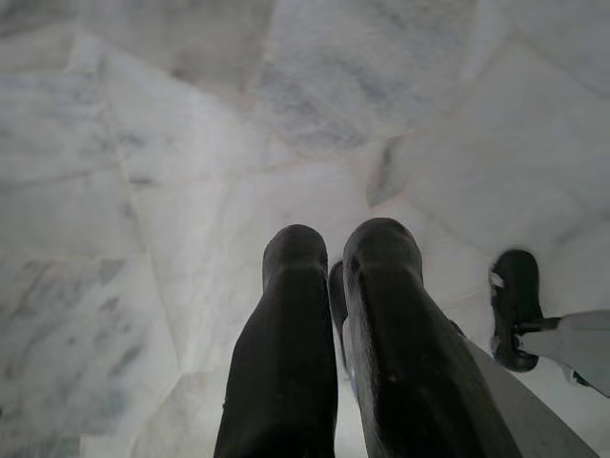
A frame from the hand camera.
Next, the distance between the surface at (x=174, y=297) and the surface at (x=282, y=18).
Answer: About 47.5 centimetres apart.
How far does the camera sit from the surface at (x=174, y=297)?
Answer: The camera is 63.5 centimetres from the surface at (x=174, y=297).
How far does the surface at (x=303, y=59) lie from the point of view of this shot?
Answer: 59.7 centimetres or so.
In this picture, how far from the camera is the surface at (x=102, y=409)?
Answer: That's 65.0 centimetres.
Report the depth value at the surface at (x=257, y=31).
Answer: That's 59.5 centimetres.
